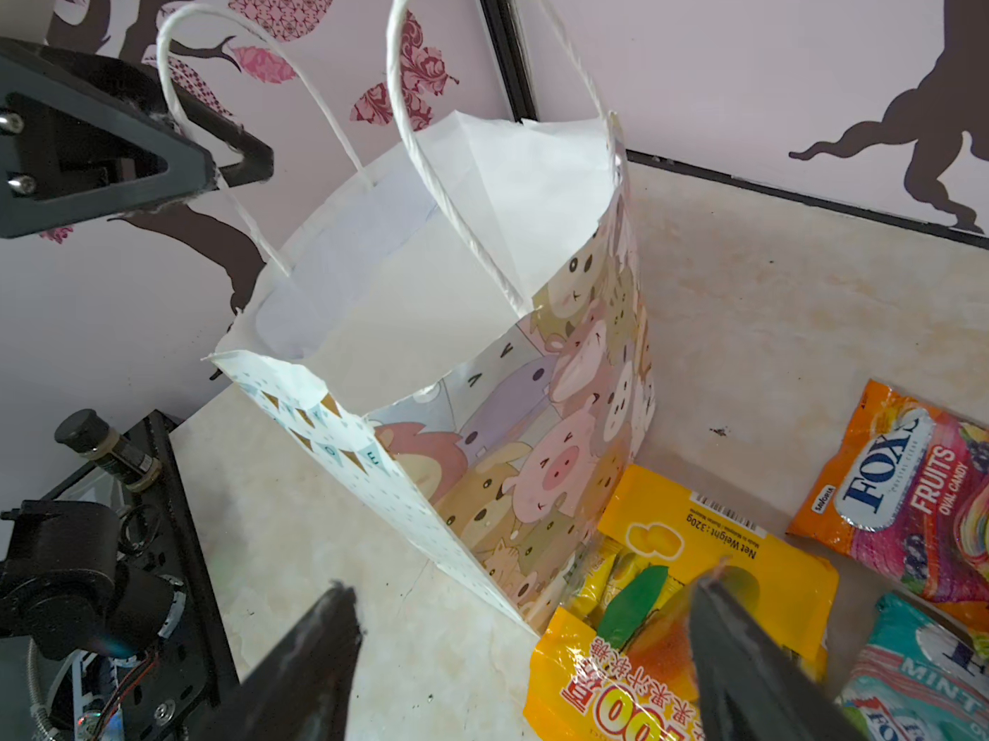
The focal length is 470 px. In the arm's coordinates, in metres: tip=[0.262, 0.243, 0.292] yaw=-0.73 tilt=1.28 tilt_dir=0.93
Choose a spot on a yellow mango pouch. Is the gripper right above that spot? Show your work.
Yellow mango pouch: pixel (611, 708)
Where the gripper would land: below the image
Offset right in the image: about -0.013 m
Offset up in the image: about 0.025 m
Image right, in the arm's axes = (cos(yaw), sin(yaw)) = (cos(-0.73), sin(-0.73)) = (0.745, -0.667)
Image up, in the arm's axes = (-sin(yaw), cos(yaw)) = (0.667, 0.745)
Move = offset right * image right + offset up * image up = -0.013 * (0.745, -0.667) + 0.025 * (0.667, 0.745) = (0.007, 0.027) m
Goal = tip + move = (0.262, 0.243) + (0.007, 0.027) = (0.269, 0.270) m
Length of the move = sqrt(0.007^2 + 0.027^2) = 0.028 m
Lined up (within 0.02 m)? 0.028 >= 0.02, so no
